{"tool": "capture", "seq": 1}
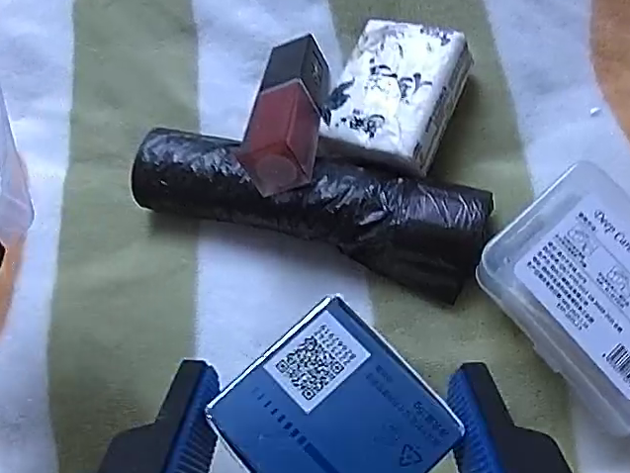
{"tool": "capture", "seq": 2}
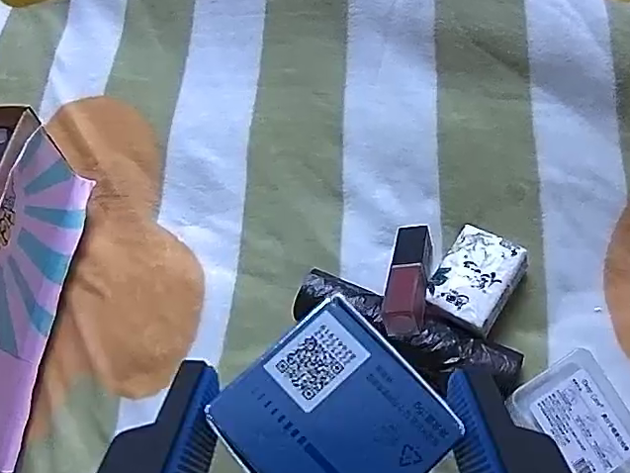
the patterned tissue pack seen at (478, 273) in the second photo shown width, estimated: 0.050 metres.
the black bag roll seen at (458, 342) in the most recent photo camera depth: 0.356 metres.
